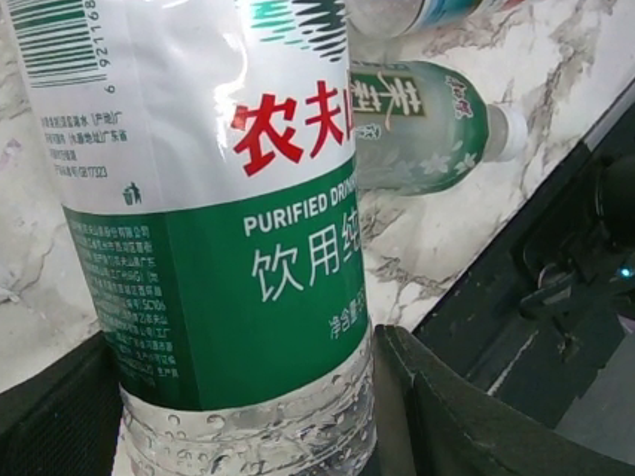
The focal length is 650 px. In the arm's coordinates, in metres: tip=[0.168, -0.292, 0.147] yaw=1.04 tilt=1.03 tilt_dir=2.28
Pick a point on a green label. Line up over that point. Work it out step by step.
Green label: pixel (225, 281)
Spot straight below the gripper: (249, 339)
Error right in the image ≈ -0.022 m
Error up in the image ≈ 0.012 m
Image right, in the arm's axes = (cos(yaw), sin(yaw)) = (cos(1.04), sin(1.04)) = (0.506, 0.862)
Image up, in the arm's axes = (-sin(yaw), cos(yaw)) = (-0.862, 0.506)
Move = error right × image right + error up × image up = -0.022 × (0.506, 0.862) + 0.012 × (-0.862, 0.506) = (-0.021, -0.013) m
New position = tip + move = (0.168, -0.292) + (-0.021, -0.013) = (0.147, -0.305) m
Distance to move = √((-0.021)² + (-0.013)²) = 0.025 m
Already lined up (within 0.02 m)? 0.025 ≥ 0.02, so no
